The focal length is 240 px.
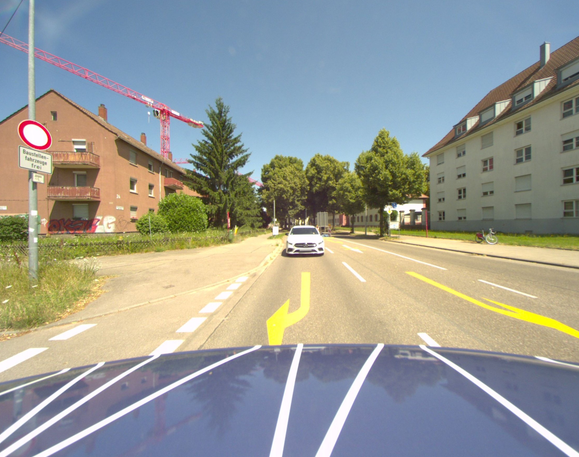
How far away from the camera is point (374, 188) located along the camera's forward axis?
76.4ft

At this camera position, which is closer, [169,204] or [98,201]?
[98,201]

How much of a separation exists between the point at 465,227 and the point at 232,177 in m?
29.9

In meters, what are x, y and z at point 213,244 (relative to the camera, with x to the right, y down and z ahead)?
(-5.03, 1.10, 16.26)

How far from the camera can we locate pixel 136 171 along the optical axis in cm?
2462

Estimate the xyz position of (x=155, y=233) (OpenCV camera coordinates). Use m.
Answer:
(-11.25, 0.41, 20.70)

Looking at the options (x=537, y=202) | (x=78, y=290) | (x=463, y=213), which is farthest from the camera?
(x=463, y=213)

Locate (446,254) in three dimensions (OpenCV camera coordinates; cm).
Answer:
(863, 142, 1266)

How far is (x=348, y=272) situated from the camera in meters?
7.70

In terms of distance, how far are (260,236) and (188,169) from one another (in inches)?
532

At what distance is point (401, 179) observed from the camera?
21.1m

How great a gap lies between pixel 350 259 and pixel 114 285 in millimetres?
8207

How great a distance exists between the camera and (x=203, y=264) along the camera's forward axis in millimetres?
9435

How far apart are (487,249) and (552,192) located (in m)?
12.9

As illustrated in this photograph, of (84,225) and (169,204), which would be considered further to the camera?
(169,204)

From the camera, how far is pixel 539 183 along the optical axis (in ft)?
65.6

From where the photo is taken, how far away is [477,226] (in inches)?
1054

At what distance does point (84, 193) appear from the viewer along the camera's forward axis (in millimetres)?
19785

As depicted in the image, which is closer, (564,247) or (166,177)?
(564,247)

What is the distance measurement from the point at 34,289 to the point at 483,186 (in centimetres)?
3459

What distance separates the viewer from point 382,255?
38.9 ft

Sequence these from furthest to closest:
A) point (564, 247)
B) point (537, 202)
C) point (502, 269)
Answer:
point (537, 202) → point (564, 247) → point (502, 269)

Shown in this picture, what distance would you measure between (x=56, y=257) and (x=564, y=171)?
112ft
